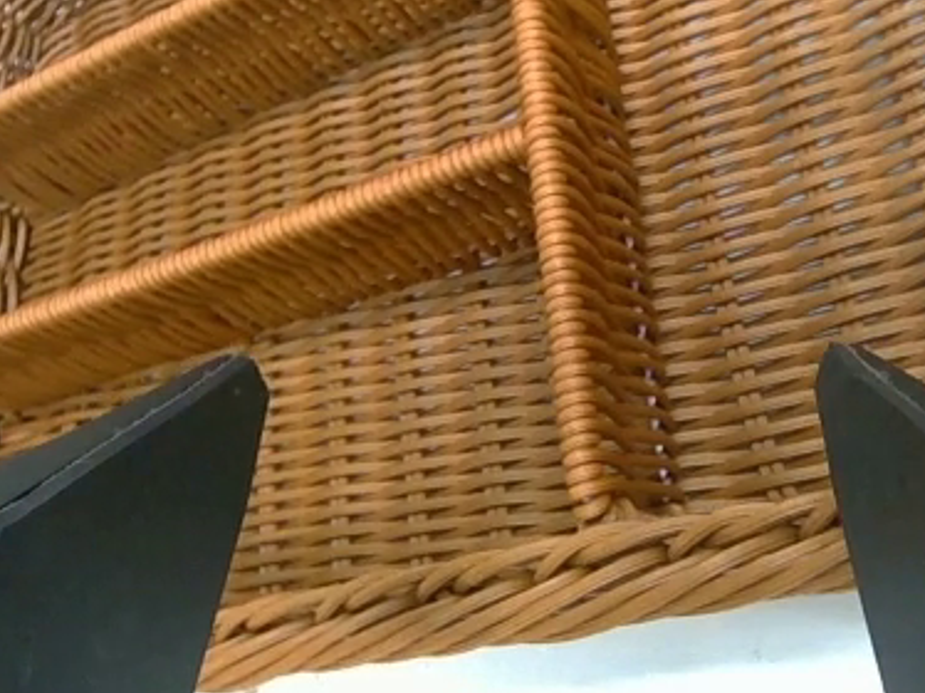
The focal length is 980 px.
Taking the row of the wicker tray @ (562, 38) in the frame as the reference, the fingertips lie below it.
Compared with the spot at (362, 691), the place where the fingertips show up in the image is higher.
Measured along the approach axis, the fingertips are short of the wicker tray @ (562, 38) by 10.4 centimeters.
